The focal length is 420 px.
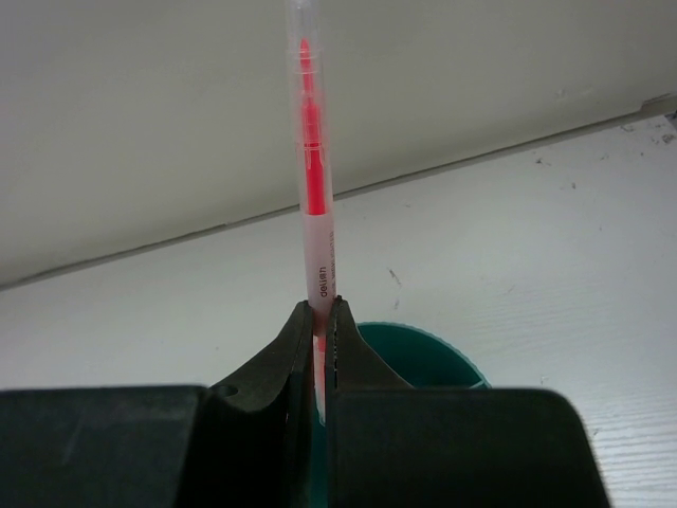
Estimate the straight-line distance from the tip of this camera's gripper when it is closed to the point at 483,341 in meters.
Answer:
0.202

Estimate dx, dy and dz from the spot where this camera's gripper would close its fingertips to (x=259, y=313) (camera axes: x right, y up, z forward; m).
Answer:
(-0.074, -0.037, 0.262)

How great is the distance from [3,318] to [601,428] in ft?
2.367

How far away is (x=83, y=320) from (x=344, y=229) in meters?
0.350

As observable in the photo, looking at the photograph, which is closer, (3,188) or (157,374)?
(157,374)

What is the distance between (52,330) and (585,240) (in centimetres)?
60.4

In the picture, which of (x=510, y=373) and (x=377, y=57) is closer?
(x=510, y=373)

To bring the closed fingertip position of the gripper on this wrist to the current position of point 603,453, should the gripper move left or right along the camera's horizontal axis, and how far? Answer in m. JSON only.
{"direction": "right", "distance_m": 0.160}

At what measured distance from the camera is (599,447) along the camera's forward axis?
0.805 feet

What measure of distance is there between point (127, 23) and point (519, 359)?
1.356ft

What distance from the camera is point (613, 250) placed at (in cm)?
31.7

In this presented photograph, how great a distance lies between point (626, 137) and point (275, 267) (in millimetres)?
357

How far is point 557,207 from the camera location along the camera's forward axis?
359 mm

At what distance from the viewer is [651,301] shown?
0.284m

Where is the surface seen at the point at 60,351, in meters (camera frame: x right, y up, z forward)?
(-0.333, -0.113, 0.492)

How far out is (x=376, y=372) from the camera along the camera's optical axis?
0.084 metres

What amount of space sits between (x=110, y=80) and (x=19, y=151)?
0.541 ft

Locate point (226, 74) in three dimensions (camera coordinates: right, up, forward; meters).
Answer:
(-0.104, 0.168, 0.383)

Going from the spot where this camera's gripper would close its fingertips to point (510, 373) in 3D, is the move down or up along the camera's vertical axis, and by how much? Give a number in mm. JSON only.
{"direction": "down", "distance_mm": 62}

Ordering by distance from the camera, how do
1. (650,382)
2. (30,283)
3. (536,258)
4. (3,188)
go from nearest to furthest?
(650,382)
(536,258)
(3,188)
(30,283)

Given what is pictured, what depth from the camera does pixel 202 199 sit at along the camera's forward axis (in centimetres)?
50.9

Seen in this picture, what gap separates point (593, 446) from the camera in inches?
9.71

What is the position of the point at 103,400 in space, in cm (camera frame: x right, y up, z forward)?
(-1.9, -1.2, 3.3)

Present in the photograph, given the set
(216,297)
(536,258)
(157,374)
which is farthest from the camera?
(216,297)

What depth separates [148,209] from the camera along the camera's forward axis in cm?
52.4

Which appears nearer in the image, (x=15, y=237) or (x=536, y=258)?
(x=536, y=258)

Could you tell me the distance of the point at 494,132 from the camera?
16.60 inches
